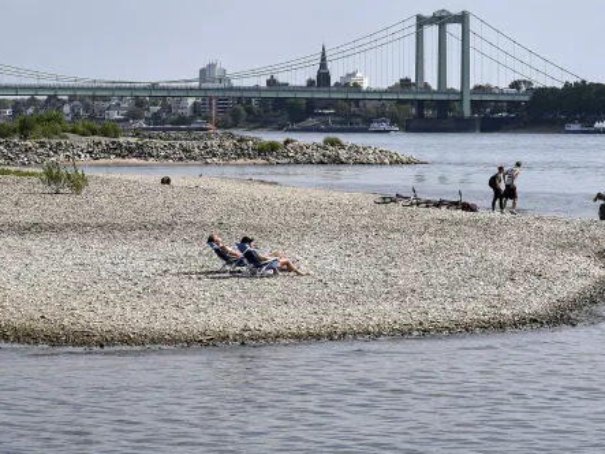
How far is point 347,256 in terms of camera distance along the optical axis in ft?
86.6

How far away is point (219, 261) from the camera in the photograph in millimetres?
24968

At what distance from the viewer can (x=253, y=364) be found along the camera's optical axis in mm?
17233

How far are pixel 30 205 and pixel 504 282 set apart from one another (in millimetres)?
18060

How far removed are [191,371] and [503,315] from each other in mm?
5490

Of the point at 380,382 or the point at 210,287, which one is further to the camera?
the point at 210,287

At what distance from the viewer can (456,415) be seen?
15097 mm

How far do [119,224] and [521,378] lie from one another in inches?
684

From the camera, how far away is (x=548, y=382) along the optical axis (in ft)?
54.8

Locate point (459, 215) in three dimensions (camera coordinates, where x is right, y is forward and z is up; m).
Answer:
(3.97, 37.46, 0.29)

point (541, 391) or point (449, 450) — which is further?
point (541, 391)

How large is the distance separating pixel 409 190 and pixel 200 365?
3939 cm

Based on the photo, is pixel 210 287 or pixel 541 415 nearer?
pixel 541 415

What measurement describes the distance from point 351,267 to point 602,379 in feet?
27.0

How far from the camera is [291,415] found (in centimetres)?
1499

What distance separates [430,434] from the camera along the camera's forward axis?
46.8 feet

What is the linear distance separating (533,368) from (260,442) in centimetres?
471

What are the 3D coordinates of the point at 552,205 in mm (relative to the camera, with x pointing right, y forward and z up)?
(8257, 48910, 700)

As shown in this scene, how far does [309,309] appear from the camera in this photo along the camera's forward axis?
20272mm

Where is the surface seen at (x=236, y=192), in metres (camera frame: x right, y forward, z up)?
(-2.05, 46.60, 1.09)

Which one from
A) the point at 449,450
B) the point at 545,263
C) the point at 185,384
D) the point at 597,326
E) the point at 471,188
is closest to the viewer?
the point at 449,450

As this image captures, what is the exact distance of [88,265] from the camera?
2439 cm

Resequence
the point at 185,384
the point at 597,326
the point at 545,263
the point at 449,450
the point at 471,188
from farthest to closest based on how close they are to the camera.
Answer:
the point at 471,188 → the point at 545,263 → the point at 597,326 → the point at 185,384 → the point at 449,450
